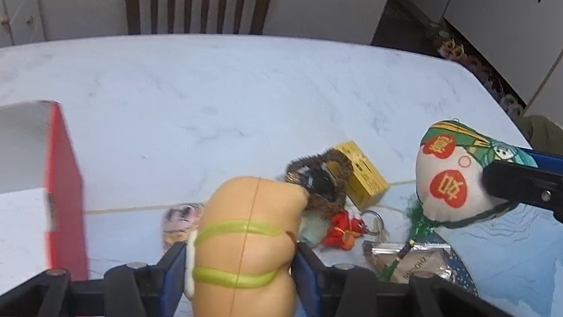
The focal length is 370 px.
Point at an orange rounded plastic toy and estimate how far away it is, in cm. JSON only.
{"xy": [241, 294], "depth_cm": 12.5}
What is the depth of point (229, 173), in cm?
38.3
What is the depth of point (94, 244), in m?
0.309
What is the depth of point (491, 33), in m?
1.876
